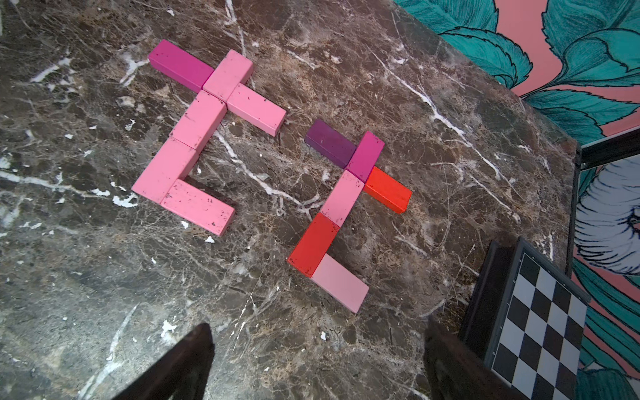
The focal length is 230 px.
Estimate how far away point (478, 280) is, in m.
0.304
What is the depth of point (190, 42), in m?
0.269
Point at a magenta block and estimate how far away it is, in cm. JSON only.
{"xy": [170, 59], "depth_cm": 24.3}
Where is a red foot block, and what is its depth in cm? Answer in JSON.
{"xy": [307, 254], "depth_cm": 23.8}
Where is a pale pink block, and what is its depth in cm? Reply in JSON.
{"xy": [332, 277], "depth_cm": 23.9}
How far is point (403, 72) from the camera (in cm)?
34.9
